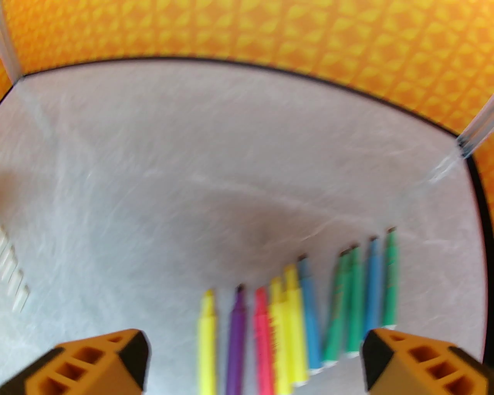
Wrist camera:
How far must the arm move sideways so the gripper is aligned with the yellow pen located at <206, 325>?
[A] 1.6 in to the right [B] 1.6 in to the left
B
My fingers vs the purple pen located at <237, 318>: how far apart, left to right?
0.5 in to the left
What is the forward (approach-axis) distance from the jaw tips to the blue pen located at <313, 335>?
[A] 6.1 in [B] 1.0 in [C] 3.3 in [D] 1.8 in
C
Give the lateral move that would center the gripper on the blue pen located at <313, 335>.
[A] 2.3 in to the left [B] 2.3 in to the right
B
Side offset from my fingertips to the red pen located at <261, 320>?
0.4 in to the right
